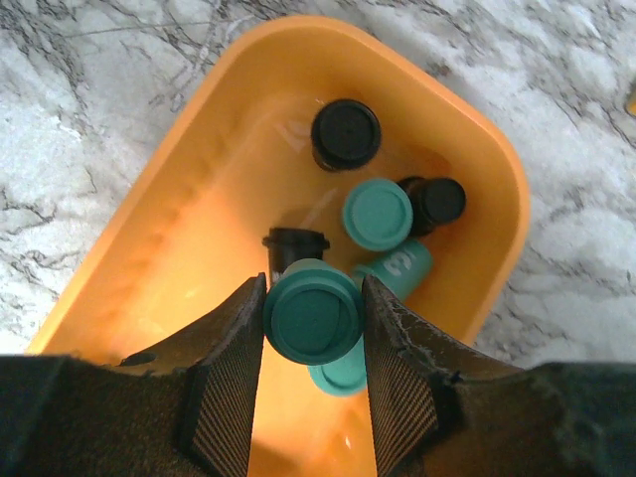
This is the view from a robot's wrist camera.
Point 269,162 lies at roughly 22.9 cm from the camera.
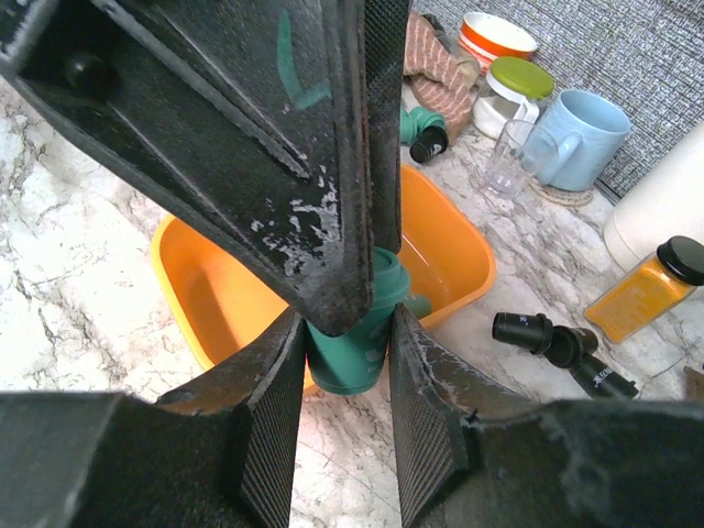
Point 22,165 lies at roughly 38.4 cm from the camera.
